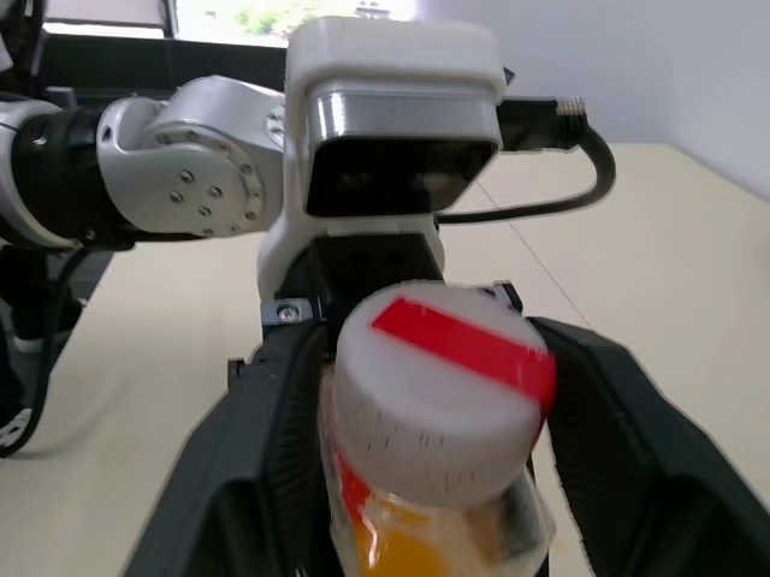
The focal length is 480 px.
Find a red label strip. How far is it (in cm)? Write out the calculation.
Location: (522, 367)
Edge pixels: (389, 304), (554, 387)
Span in the image = sqrt((554 - 389)**2 + (387 - 304)**2) = 185 px
Real span ~ 3.4 cm
Depth = focal length * real span / span in the image = 480 * 3.4 / 185 = 8.8 cm
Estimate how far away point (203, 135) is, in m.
0.177
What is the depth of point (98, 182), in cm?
19.4
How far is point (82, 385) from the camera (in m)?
0.288
